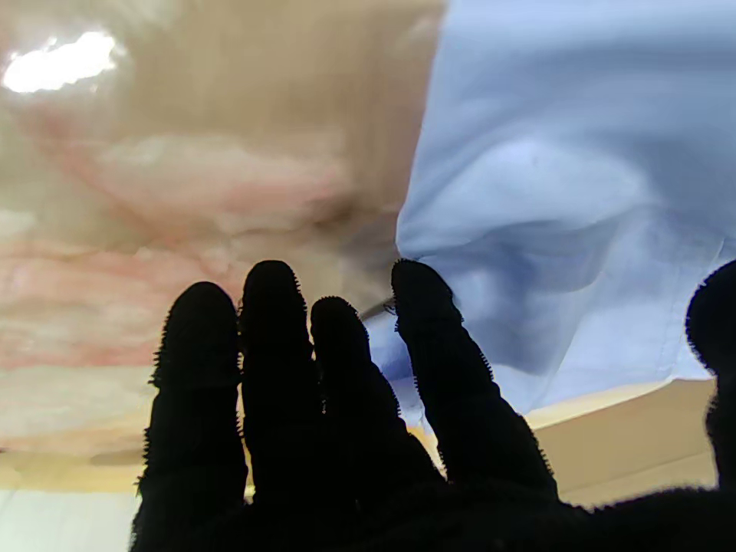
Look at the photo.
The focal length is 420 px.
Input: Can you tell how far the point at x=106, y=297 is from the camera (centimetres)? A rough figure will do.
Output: 18 cm
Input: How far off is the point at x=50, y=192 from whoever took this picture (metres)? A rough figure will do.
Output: 0.13 m
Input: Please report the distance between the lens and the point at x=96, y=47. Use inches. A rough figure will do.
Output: 4 in
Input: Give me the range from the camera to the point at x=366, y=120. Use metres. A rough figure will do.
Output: 0.11 m
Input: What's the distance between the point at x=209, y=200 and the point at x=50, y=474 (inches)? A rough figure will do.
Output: 22 in
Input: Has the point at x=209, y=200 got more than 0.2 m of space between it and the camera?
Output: Nope
